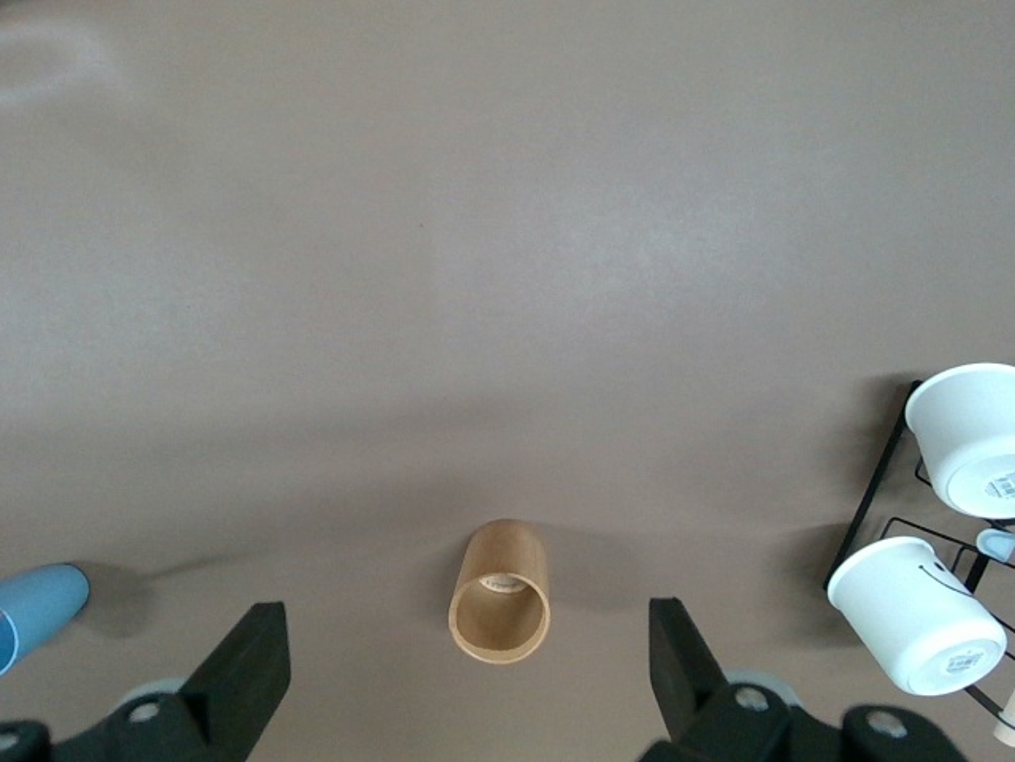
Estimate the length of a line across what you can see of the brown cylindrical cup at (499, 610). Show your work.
True size: about 13.5 cm
Endpoints: (499, 519), (499, 662)
Apparent size = 662 - 519 = 143 px
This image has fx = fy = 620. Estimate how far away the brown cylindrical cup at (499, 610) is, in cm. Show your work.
Distance from the camera = focal length * true size / apparent size = 620 * 13.5 / 143 = 58.5 cm
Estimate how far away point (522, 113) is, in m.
0.564
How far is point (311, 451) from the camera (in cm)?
61.4
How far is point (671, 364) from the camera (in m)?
0.586
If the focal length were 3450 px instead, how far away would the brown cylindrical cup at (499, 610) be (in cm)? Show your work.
Distance from the camera = focal length * true size / apparent size = 3450 * 13.5 / 143 = 325.7 cm
